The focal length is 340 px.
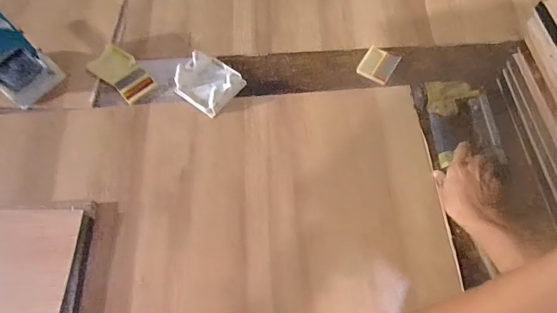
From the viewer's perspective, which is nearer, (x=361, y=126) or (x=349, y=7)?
(x=361, y=126)

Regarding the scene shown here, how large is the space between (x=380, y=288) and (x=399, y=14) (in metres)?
0.570

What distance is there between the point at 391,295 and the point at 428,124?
0.315m

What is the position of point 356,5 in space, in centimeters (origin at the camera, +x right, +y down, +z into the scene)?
(17.5, -33.7, 77.0)

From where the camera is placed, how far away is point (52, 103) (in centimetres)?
67.4

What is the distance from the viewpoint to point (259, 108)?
26.72 inches

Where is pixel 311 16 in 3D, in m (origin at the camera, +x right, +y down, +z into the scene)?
(0.073, -0.310, 0.763)

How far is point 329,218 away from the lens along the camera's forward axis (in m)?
0.592

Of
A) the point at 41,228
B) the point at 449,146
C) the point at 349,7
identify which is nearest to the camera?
the point at 41,228

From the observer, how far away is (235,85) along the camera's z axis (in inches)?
26.09

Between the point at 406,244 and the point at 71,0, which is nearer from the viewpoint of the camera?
the point at 406,244

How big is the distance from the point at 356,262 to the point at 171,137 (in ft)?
1.326

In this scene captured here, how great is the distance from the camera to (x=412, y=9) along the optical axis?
76.3 cm

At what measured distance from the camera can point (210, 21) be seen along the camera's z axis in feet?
2.469

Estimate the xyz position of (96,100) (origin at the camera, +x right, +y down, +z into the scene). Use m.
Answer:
(-0.360, -0.111, 0.681)

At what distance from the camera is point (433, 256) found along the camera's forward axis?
0.567m

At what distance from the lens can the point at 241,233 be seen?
1.928ft

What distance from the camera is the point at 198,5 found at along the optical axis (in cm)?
76.6

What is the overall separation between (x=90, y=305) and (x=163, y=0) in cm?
62.2

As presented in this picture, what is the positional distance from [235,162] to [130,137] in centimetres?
20.8

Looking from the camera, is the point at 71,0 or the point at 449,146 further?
the point at 71,0

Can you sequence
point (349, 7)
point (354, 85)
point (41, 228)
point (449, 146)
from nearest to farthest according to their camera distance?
point (41, 228)
point (449, 146)
point (354, 85)
point (349, 7)

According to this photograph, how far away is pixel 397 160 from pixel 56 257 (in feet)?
1.932
